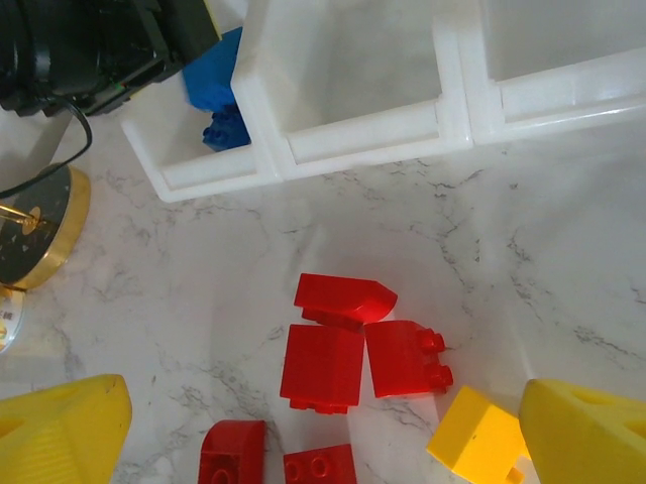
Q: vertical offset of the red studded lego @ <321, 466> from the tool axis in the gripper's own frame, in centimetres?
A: down: 10.9 centimetres
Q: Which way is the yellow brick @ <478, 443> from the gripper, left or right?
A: right
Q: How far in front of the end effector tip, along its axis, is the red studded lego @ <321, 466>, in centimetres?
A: 6.2 centimetres
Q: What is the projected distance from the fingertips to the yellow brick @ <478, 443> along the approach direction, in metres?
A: 0.041 metres
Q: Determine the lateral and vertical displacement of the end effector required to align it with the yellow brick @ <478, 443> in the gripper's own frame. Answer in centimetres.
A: right: 6.1 centimetres, down: 6.6 centimetres
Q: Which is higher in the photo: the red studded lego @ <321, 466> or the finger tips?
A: the finger tips
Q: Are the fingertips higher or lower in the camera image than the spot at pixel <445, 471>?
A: higher
